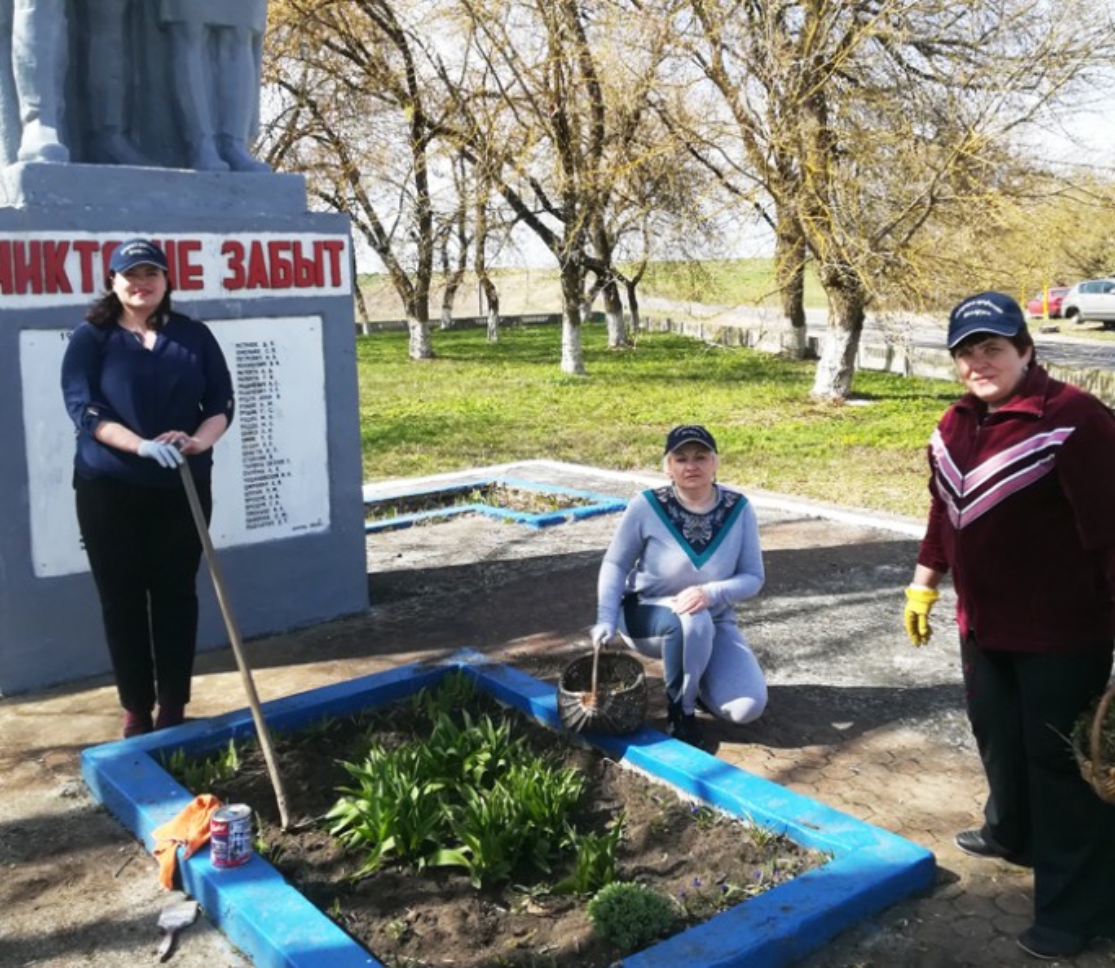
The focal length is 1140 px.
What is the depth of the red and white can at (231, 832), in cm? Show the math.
Edge pixels: (231, 803), (231, 868)
Physical size ≈ 17.7 cm
Apparent size = 868 − 803 = 65 px
Distance from the camera = focal length × physical size ÷ apparent size = 1140 × 17.7 ÷ 65 = 310.4 cm
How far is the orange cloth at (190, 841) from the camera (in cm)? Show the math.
Edge pixels: (215, 796), (158, 882)
Physical size ≈ 29.6 cm
Apparent size = √((215 − 158)² + (882 − 796)²) = 103 px
Distance from the camera = focal length × physical size ÷ apparent size = 1140 × 29.6 ÷ 103 = 327.6 cm
